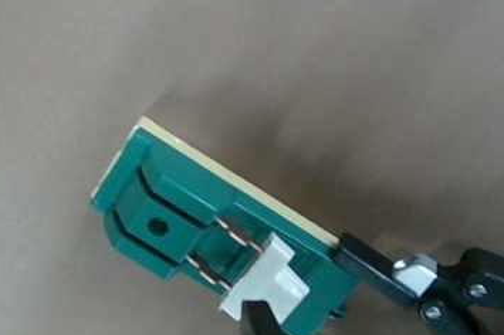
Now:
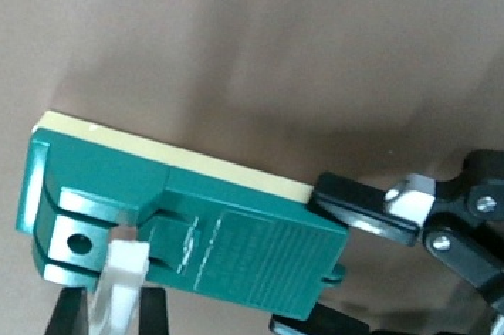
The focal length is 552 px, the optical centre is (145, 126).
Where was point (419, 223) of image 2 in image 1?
[418, 293]
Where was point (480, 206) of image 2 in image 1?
[472, 291]
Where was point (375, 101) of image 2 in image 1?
[407, 186]
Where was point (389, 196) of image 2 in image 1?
[397, 266]
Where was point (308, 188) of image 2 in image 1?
[335, 239]
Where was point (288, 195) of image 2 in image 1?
[322, 239]
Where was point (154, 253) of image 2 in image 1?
[201, 252]
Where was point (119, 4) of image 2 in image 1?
[233, 48]
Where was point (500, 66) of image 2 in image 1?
out of view
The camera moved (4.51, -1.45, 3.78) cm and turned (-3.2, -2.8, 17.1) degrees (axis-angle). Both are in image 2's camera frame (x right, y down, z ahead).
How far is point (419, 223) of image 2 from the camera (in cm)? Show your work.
Match in image 1: (418, 293)
Lens distortion: small
Corrected for the turn = (418, 293) rotated by (3.2, 2.8, -17.1) degrees = (482, 172)
Parallax in x = 482 - 419 = 63 px
Pixels from centre = 482 - 145 = 337 px
Depth = (focal length · move right - pixels from centre · move ahead) / parallax = (552 · 4.51 - 337 · 3.78) / 63 = (2489.52 - 1273.86) / 63 = 1215.66 / 63 = 19.3 cm
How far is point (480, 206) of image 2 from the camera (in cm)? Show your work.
Match in image 1: (472, 291)
Lens distortion: small
Corrected for the turn = (472, 291) rotated by (3.2, 2.8, -17.1) degrees = (536, 154)
Parallax in x = 536 - 480 = 56 px
Pixels from centre = 536 - 145 = 391 px
Depth = (focal length · move right - pixels from centre · move ahead) / parallax = (552 · 4.51 - 391 · 3.78) / 56 = (2489.52 - 1477.98) / 56 = 1011.54 / 56 = 18.1 cm
